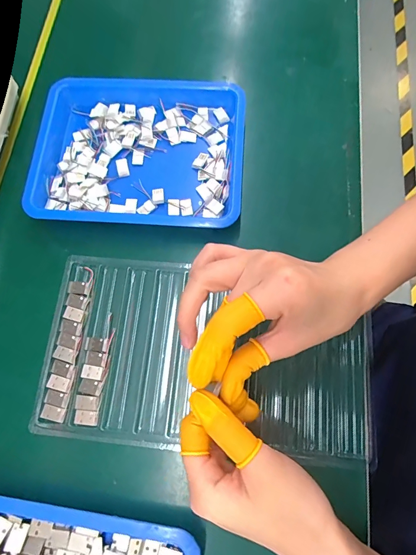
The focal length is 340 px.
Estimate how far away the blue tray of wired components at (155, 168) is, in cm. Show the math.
Opposite edges: (32, 155), (243, 155)
True span ≈ 22.5 cm
Span in the image = 243 - 32 = 211 px
Distance = focal length · true span / span in the image = 340 · 22.5 / 211 = 36.3 cm
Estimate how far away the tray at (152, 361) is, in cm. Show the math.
Opposite edges: (47, 341), (368, 383)
True span ≈ 29.4 cm
Span in the image = √((368 - 47)² + (383 - 341)²) = 324 px
Distance = focal length · true span / span in the image = 340 · 29.4 / 324 = 30.9 cm
